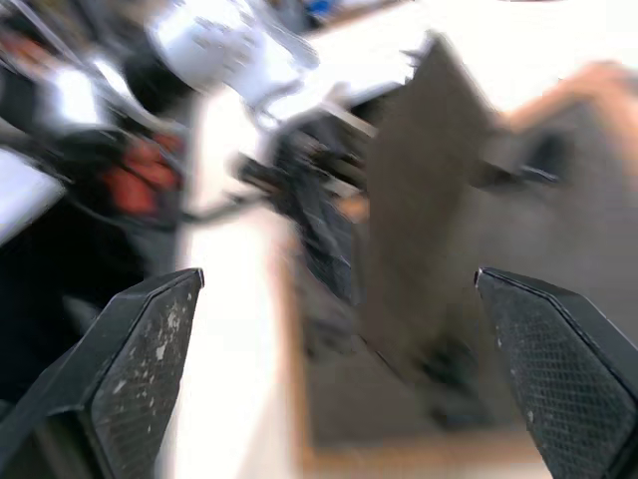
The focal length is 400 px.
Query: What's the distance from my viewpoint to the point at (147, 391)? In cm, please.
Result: 6.7
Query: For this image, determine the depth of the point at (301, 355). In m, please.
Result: 0.259
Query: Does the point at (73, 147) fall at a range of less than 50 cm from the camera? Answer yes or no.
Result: Yes.
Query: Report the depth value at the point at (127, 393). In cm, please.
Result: 6.1
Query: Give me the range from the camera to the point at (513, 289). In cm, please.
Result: 8.6
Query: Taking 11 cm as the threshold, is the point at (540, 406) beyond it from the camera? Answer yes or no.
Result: No.
